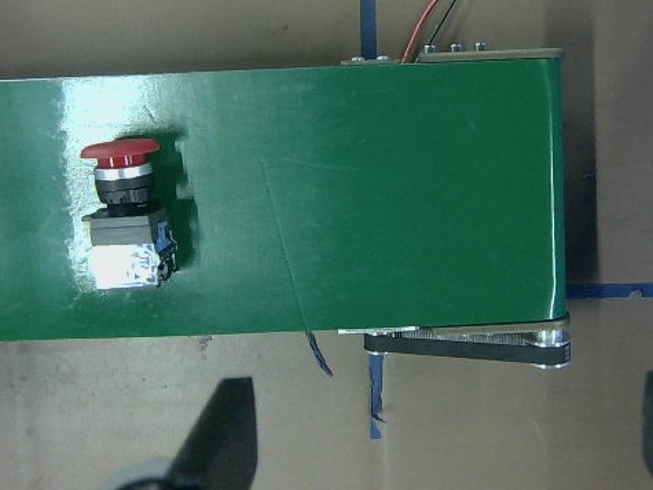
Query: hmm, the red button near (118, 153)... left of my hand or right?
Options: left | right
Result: left
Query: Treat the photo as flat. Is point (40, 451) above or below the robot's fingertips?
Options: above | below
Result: below
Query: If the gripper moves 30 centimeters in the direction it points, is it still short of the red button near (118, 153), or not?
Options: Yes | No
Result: No
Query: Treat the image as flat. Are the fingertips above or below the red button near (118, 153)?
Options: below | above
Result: below
